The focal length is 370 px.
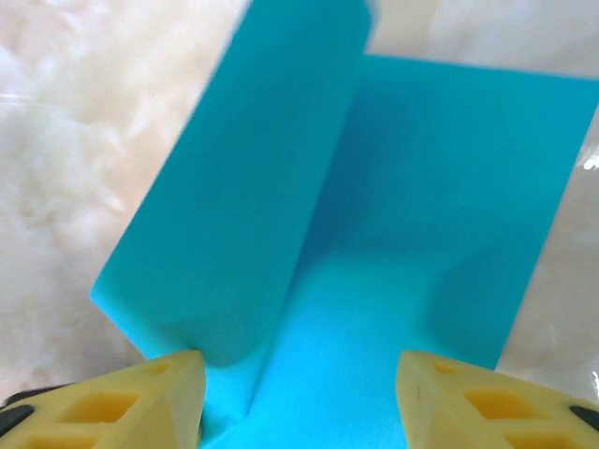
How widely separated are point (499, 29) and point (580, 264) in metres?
0.058

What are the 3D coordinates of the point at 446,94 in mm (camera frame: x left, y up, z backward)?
(-37, 34, -92)

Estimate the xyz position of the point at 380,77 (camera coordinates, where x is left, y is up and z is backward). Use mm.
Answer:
(-21, 40, -98)

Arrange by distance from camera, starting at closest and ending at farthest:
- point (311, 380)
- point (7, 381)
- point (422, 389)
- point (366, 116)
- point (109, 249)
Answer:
point (422, 389), point (366, 116), point (311, 380), point (109, 249), point (7, 381)

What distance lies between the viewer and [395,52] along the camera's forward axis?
0.095 meters

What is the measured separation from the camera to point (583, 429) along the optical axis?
0.184 ft

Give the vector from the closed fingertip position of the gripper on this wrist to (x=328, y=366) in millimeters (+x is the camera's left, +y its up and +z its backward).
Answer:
(-8, -9, -26)

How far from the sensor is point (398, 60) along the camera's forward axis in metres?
0.095

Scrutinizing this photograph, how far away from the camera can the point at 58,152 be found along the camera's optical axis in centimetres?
16.5

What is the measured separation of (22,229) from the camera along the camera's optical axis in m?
0.191

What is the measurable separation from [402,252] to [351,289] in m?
0.020

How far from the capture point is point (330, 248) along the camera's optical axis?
11.1 cm

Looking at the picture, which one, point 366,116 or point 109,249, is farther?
point 109,249

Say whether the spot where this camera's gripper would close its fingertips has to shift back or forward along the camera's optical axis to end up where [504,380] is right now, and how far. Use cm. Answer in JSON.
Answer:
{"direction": "back", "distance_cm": 2.1}

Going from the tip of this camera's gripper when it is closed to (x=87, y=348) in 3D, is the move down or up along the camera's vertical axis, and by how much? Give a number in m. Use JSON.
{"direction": "down", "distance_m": 0.025}

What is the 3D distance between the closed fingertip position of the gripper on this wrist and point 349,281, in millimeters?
30

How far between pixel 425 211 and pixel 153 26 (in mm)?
112

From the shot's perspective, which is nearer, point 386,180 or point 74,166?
point 386,180

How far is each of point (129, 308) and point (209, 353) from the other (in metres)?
0.024

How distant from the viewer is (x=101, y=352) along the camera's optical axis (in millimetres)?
179

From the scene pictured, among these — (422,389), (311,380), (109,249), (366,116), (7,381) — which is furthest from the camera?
(7,381)

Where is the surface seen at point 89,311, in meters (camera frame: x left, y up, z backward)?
(0.102, -0.040, -0.177)

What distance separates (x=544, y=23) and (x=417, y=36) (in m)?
0.027

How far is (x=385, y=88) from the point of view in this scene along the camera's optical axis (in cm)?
9.8

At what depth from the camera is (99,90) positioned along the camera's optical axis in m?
0.146

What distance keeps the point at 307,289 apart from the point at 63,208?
5.09 inches
